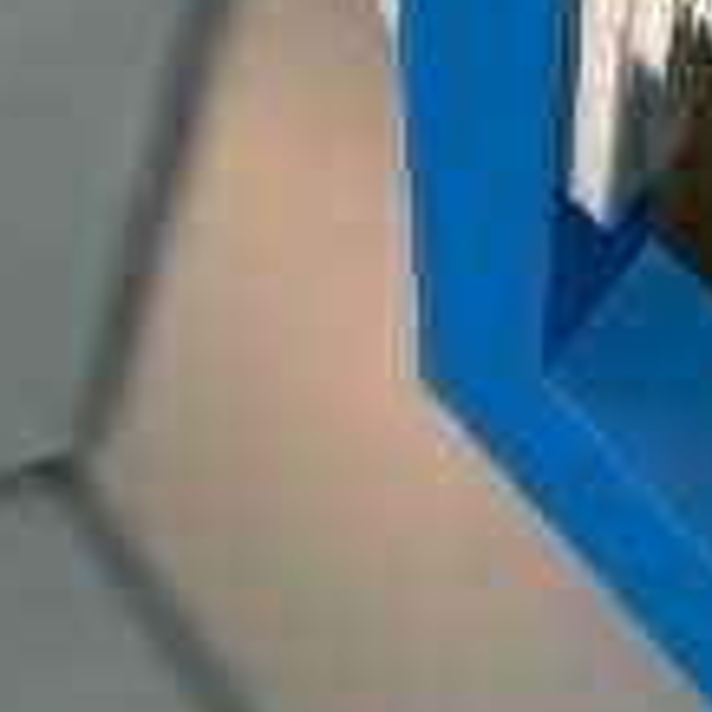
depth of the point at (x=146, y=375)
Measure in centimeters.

36.0 centimeters

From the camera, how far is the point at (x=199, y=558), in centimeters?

35.2 centimeters

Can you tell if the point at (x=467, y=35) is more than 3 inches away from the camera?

yes

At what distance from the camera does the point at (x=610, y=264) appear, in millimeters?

168 millimeters

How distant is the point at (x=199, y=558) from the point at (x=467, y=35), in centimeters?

24.1 centimeters

